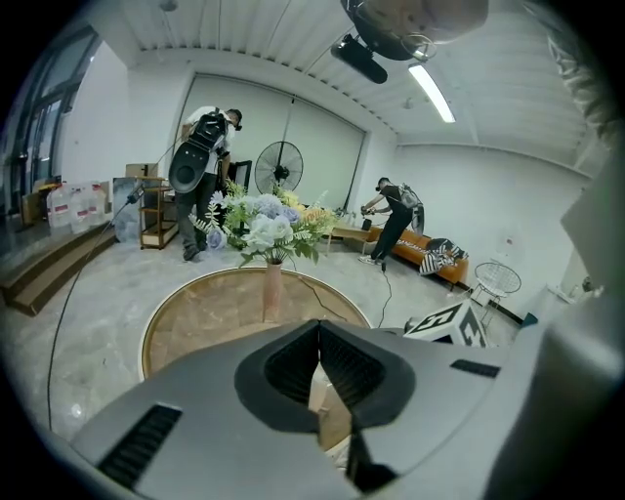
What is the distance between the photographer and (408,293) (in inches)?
61.57

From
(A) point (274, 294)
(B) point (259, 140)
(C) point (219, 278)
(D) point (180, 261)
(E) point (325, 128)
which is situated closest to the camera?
(A) point (274, 294)

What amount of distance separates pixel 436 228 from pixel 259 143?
142.65 inches

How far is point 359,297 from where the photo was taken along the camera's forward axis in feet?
4.360

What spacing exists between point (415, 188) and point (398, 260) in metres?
1.660

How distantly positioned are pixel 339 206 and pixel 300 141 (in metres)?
1.583

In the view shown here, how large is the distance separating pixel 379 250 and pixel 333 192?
1602 millimetres

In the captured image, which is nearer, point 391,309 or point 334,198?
point 391,309

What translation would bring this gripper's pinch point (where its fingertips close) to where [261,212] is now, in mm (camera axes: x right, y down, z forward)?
(-115, -128, 171)

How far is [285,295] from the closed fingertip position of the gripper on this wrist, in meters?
0.499

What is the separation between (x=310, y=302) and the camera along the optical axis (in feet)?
1.853

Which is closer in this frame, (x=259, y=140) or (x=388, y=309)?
(x=388, y=309)

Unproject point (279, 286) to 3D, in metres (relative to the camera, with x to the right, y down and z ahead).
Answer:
(-0.097, 0.103, 0.398)

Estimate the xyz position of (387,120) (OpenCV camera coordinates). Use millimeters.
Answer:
(1557, -2776, 2375)

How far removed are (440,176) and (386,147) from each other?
1.381 m

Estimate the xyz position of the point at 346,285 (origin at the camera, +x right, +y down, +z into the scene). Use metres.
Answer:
(0.326, 0.373, 1.480)

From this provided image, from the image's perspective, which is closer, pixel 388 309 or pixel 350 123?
pixel 388 309

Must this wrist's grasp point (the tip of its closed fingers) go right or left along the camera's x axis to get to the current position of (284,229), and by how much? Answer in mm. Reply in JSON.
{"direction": "left", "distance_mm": 59}

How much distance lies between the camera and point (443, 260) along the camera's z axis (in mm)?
1960

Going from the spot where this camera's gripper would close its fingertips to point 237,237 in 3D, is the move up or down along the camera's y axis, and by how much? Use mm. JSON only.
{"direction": "up", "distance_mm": 76}

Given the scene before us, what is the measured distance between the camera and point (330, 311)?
0.527 m

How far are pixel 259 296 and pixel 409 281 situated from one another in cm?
208.4

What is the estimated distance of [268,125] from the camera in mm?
1934

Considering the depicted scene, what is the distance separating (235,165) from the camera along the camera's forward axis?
151.2 centimetres

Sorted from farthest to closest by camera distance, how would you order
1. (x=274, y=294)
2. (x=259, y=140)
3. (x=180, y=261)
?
(x=259, y=140)
(x=180, y=261)
(x=274, y=294)

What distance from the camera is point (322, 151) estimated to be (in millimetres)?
2542

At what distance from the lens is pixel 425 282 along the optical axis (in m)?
1.939
